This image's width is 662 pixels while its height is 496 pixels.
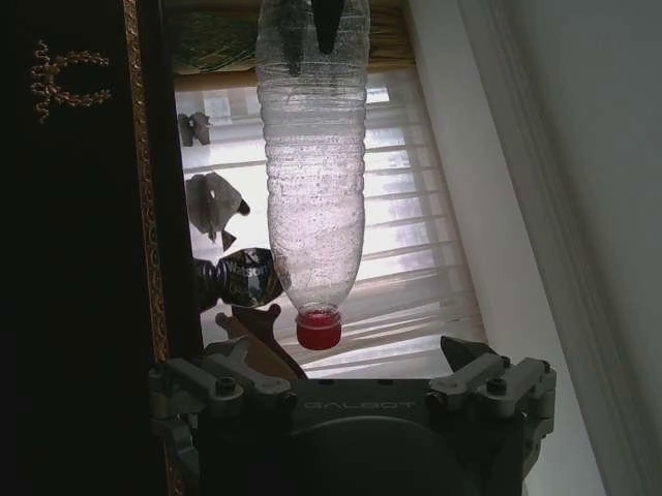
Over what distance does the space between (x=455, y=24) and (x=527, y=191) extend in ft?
3.527

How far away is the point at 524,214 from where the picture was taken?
1937 millimetres

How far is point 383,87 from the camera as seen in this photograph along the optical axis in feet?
9.947

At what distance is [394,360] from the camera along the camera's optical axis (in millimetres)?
2557

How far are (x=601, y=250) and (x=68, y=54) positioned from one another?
2.067 metres

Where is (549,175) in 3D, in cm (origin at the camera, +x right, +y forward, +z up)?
(109.9, 197.4, 36.4)

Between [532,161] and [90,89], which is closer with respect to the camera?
[90,89]

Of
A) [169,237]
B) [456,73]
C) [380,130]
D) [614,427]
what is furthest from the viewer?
[380,130]

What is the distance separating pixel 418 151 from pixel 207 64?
1550mm

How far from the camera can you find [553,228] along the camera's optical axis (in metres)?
1.924

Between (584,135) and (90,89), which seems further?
(584,135)

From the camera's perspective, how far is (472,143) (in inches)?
91.06

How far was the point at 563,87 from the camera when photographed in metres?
1.866

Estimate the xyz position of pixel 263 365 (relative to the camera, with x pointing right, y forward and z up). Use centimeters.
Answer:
(-28.9, 185.5, -53.5)

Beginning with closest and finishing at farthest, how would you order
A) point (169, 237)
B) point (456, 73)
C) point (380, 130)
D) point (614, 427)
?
1. point (169, 237)
2. point (614, 427)
3. point (456, 73)
4. point (380, 130)

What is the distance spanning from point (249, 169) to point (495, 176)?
153.3cm

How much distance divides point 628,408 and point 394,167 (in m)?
1.894

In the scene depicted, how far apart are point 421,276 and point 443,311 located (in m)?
0.271

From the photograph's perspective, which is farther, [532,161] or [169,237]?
[532,161]

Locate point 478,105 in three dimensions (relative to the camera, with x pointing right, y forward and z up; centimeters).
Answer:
(82.2, 217.5, 77.5)

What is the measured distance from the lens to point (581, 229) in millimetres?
1900

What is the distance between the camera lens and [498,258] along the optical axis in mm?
2254

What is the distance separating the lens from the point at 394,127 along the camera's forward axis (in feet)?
9.665
